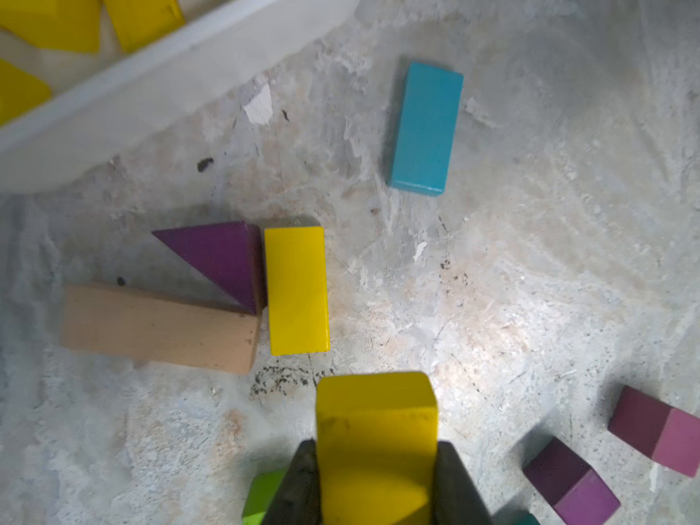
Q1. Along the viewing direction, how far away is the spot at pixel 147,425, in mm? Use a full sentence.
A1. The depth of the spot at pixel 147,425 is 189 mm.

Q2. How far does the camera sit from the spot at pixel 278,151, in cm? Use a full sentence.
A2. Relative to the camera, the spot at pixel 278,151 sits at a depth of 18.4 cm.

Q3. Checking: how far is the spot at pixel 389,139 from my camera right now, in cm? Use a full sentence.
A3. The spot at pixel 389,139 has a depth from the camera of 18.6 cm.

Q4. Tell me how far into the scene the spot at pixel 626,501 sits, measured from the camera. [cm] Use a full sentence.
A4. From where the picture was taken, the spot at pixel 626,501 is about 20.2 cm away.

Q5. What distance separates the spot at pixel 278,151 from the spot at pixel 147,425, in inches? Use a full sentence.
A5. The distance separating the spot at pixel 278,151 and the spot at pixel 147,425 is roughly 6.1 in.

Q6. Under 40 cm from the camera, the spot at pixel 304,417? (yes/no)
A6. yes

